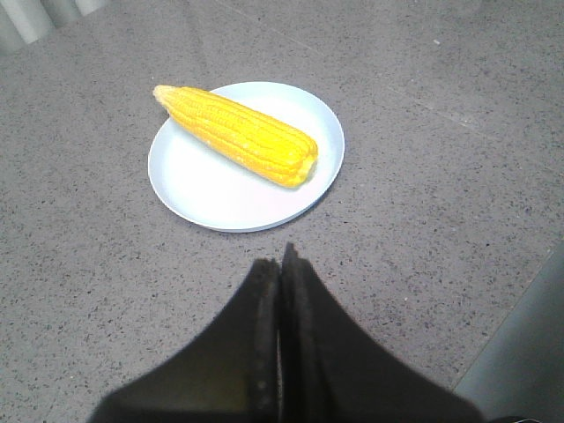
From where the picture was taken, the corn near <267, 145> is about 363 mm away.
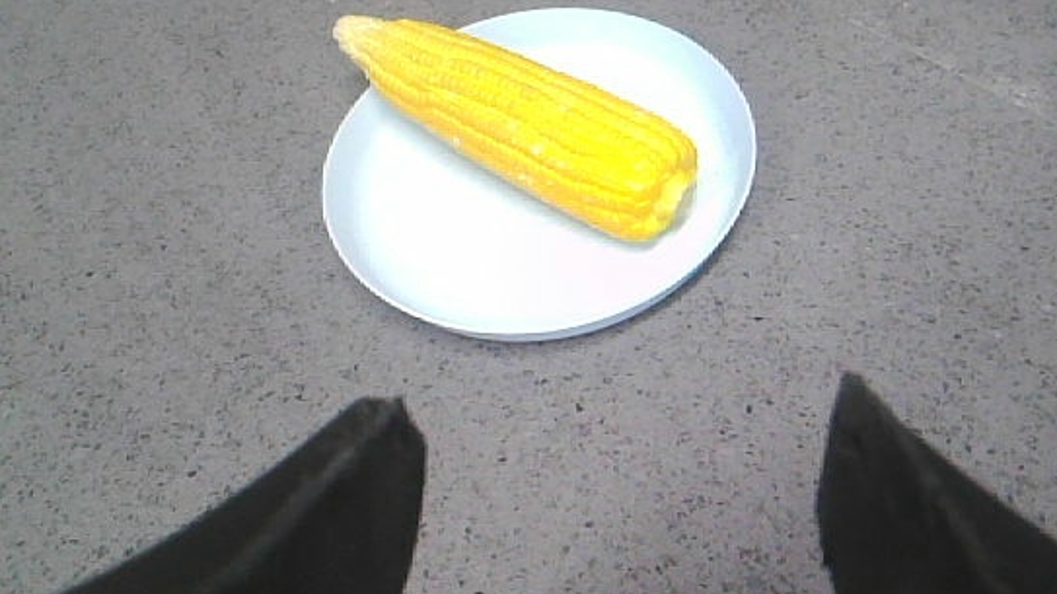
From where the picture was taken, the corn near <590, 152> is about 362 mm away.
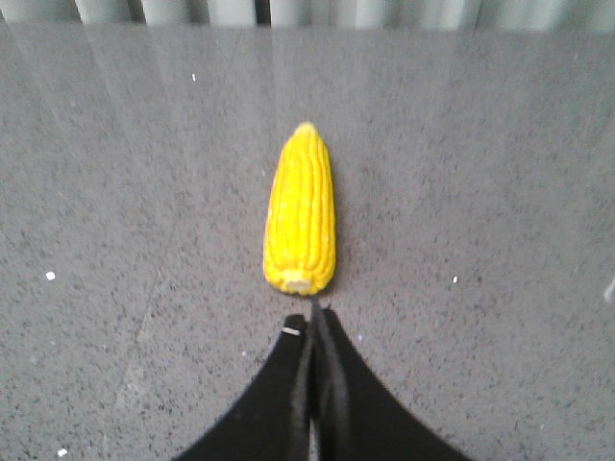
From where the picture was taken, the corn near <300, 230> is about 325 mm away.
